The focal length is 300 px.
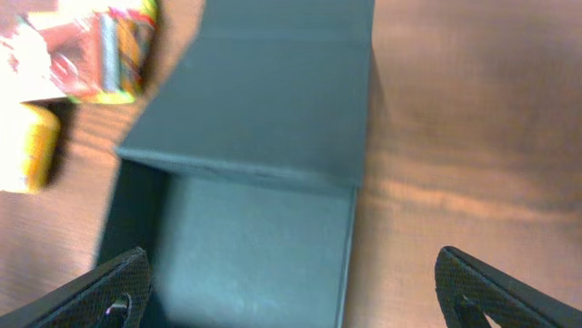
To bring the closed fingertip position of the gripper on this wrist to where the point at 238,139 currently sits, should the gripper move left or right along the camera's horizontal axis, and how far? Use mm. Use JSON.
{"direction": "left", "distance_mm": 39}

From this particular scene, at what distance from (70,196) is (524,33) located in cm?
50.7

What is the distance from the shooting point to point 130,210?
26.4cm

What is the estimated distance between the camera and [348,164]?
0.214 meters

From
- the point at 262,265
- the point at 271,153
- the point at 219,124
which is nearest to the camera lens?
the point at 271,153

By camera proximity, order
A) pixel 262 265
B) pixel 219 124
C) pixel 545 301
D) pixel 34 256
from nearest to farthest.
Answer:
pixel 545 301
pixel 219 124
pixel 262 265
pixel 34 256

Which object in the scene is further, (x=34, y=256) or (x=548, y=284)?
(x=34, y=256)

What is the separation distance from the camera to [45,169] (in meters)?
0.327

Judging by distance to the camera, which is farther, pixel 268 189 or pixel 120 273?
pixel 268 189

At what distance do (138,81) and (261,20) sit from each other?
15.4 cm

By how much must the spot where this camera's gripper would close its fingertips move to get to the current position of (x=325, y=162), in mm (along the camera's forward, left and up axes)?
(121, -27, 35)

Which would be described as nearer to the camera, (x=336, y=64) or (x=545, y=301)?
(x=545, y=301)

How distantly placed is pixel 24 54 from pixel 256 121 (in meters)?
0.248

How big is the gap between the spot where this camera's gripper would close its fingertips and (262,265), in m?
0.198

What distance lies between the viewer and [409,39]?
304mm

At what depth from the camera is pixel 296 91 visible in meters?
0.265

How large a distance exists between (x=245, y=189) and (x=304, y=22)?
0.633 ft

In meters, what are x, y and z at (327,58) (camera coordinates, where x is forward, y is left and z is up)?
(0.292, -0.039, 0.103)

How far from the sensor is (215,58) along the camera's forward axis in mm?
304

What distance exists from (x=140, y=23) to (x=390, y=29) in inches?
10.89

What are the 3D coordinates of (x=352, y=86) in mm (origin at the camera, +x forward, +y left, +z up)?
(265, -57, 69)

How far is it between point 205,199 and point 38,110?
208 millimetres

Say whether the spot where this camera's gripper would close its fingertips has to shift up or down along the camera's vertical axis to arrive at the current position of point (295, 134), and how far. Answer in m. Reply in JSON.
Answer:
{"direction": "up", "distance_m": 0.057}

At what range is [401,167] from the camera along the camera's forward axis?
28.1 centimetres

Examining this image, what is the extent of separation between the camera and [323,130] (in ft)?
0.769

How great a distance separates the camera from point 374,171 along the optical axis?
0.931ft

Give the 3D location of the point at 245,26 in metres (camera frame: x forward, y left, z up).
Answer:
(0.334, 0.048, 0.154)
